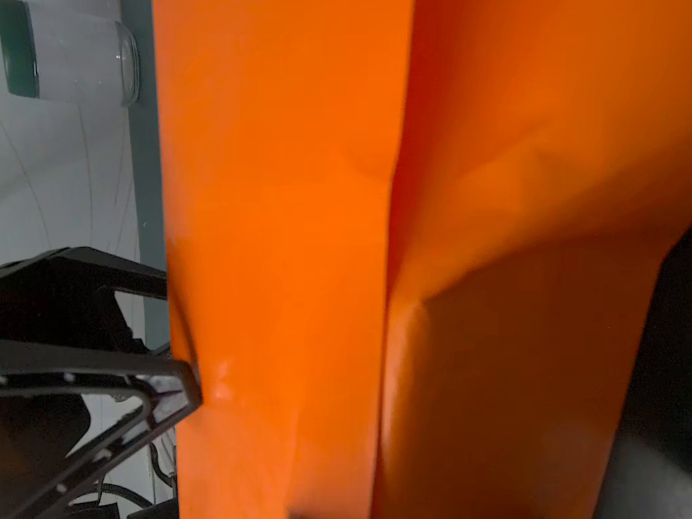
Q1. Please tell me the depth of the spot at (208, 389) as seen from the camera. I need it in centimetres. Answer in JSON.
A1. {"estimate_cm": 13.7}

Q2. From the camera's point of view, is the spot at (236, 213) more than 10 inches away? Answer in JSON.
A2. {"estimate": false}

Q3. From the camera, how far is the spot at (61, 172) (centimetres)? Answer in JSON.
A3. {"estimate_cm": 63.5}

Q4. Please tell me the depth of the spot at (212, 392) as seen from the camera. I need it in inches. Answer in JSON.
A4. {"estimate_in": 5.2}

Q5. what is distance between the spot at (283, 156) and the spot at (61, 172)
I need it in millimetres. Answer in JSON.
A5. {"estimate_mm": 661}

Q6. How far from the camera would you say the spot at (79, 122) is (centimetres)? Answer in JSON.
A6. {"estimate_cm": 63.1}

